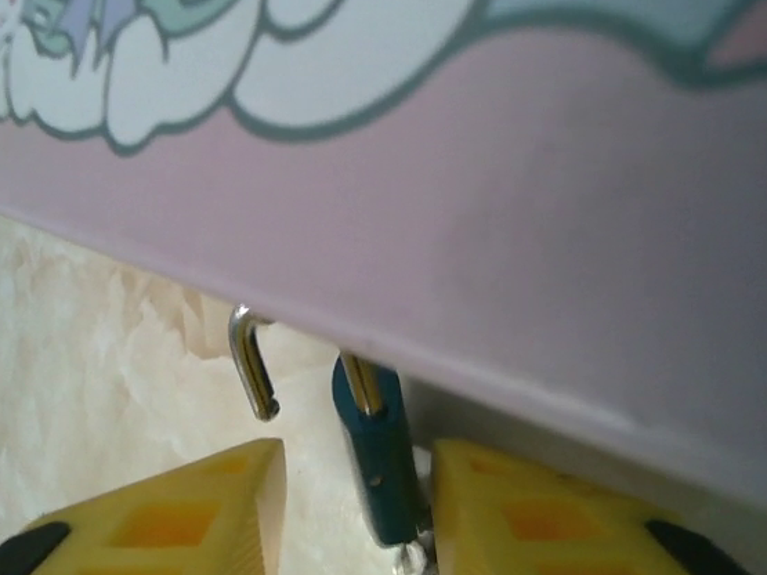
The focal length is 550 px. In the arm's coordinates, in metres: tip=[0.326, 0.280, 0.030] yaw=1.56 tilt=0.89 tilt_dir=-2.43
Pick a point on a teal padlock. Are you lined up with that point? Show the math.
Teal padlock: pixel (379, 474)
Where the gripper would land if lowered vertically: (360, 464)
Error right in the picture: about 0.007 m
Error up in the picture: about 0.000 m
Picture right, in the arm's axes = (cos(yaw), sin(yaw)) = (cos(1.56), sin(1.56)) = (0.011, 1.000)
Picture up, in the arm's axes = (-sin(yaw), cos(yaw)) = (-1.000, 0.011)
Move = error right * picture right + error up * picture up = 0.007 * (0.011, 1.000) + 0.000 * (-1.000, 0.011) = (0.000, 0.007) m
Goal = tip + move = (0.326, 0.280) + (0.000, 0.007) = (0.326, 0.287) m
Distance to move = sqrt(0.000^2 + 0.007^2) = 0.007 m
Lined up (within 0.02 m)? 0.007 < 0.02, so yes
